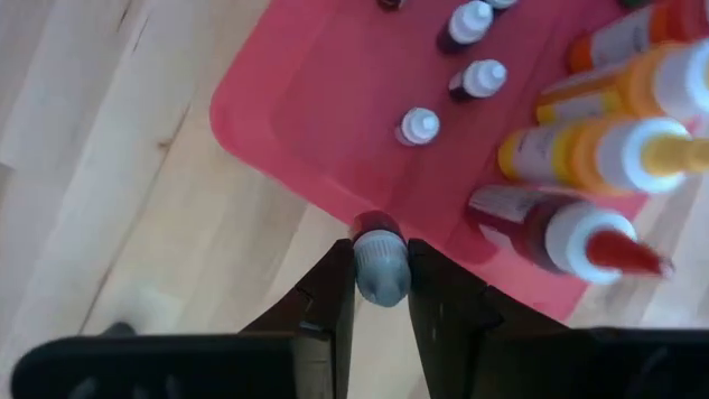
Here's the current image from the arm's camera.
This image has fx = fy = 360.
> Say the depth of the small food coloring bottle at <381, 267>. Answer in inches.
approximately 3.7 inches
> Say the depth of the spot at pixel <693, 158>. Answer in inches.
approximately 4.6 inches
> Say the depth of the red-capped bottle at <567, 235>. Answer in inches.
approximately 5.3 inches
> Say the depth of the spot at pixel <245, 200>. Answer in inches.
approximately 8.7 inches
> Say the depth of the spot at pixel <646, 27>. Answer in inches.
approximately 6.4 inches
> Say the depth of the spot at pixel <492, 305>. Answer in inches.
approximately 2.7 inches
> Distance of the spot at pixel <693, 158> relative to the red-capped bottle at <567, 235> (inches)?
approximately 1.7 inches
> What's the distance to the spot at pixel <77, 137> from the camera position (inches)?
approximately 8.3 inches
